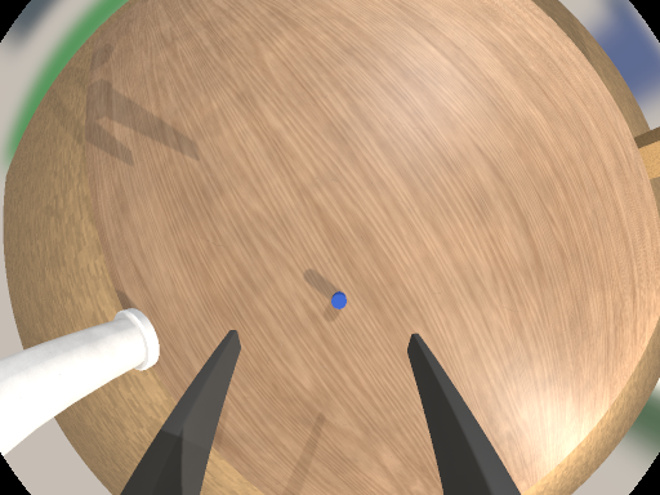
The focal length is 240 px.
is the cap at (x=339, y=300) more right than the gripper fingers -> Yes
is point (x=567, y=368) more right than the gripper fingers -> Yes
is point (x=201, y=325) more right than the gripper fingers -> No
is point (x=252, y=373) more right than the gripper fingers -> No
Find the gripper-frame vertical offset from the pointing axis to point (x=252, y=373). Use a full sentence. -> The up/down offset of point (x=252, y=373) from the tool axis, in the end effector's frame, is 130mm down.
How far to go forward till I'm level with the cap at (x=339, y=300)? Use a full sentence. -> The gripper's remaining advance to be level with the cap at (x=339, y=300) is 94mm.
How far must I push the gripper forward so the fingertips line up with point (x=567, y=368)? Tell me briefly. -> The approach-axis offset between the TCP and point (x=567, y=368) is 33mm.
